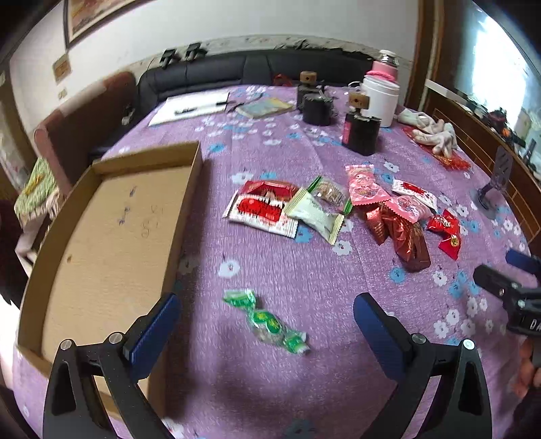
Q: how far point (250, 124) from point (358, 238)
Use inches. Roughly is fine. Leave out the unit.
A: 11
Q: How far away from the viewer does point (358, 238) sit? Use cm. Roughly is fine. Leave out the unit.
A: 19
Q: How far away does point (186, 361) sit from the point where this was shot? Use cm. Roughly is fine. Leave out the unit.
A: 13
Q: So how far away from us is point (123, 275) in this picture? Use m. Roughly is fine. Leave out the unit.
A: 0.17
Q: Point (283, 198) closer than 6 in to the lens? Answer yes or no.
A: no
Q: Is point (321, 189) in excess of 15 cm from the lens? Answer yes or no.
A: yes
